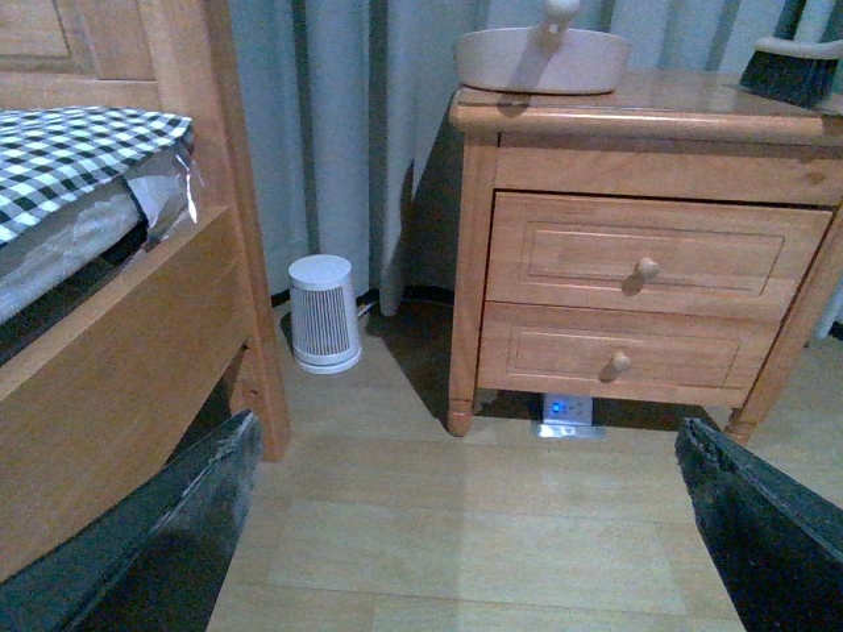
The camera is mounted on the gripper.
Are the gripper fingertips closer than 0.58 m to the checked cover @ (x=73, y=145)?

Yes

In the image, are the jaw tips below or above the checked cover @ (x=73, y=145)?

Below

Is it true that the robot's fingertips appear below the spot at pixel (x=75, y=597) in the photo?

No

